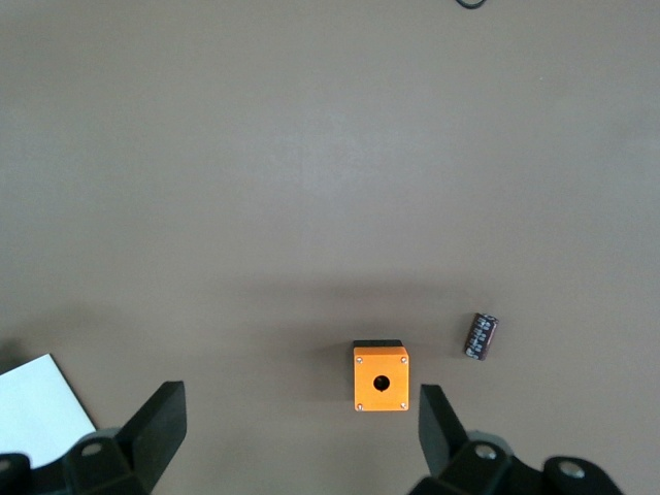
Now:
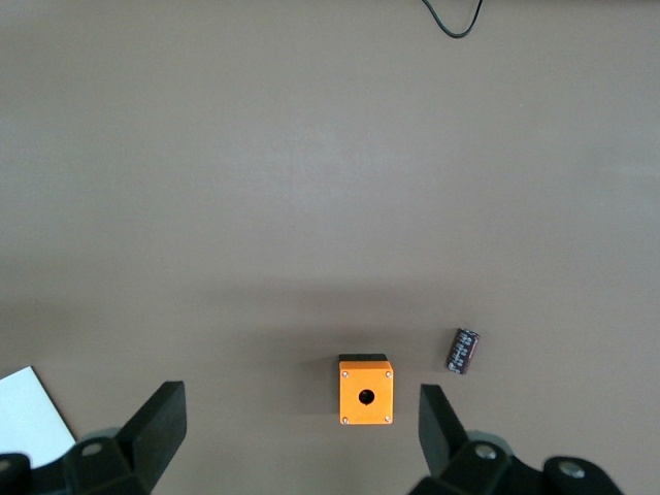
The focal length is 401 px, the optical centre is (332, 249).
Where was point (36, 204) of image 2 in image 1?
[49, 193]
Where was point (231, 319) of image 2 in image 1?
[243, 305]
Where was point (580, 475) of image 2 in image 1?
on the gripper
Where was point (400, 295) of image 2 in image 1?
[415, 279]
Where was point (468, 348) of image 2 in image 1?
[487, 333]
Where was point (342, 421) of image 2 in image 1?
[357, 407]
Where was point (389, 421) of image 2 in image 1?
[405, 407]
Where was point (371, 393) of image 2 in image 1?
[386, 379]
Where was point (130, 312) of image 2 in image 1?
[143, 300]
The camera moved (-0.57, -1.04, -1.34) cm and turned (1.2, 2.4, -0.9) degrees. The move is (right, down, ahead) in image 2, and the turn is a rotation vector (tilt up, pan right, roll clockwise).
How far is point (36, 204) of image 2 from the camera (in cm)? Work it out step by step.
In image 1: (49, 193)
Lens distortion: small
Without the rotation = (49, 193) rotated by (-1.2, -2.4, 0.9) degrees = (25, 195)
Shift in x = 25 - 36 = -11 px
Pixels from centre = 25 - 332 = -307 px
Depth = (focal length * move right - pixels from centre * move ahead) / shift = (401 * (-0.57) - (-307) * (-1.34)) / (-11) = (-228.57 - 411.38) / (-11) = -639.95 / (-11) = 58.2 cm
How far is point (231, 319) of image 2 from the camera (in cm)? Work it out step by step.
In image 1: (243, 305)
Lens distortion: small
Without the rotation = (243, 305) rotated by (-1.2, -2.4, 0.9) degrees = (224, 313)
Shift in x = 224 - 231 = -7 px, too small to triangulate
Depth by eye ~ 59.1 cm
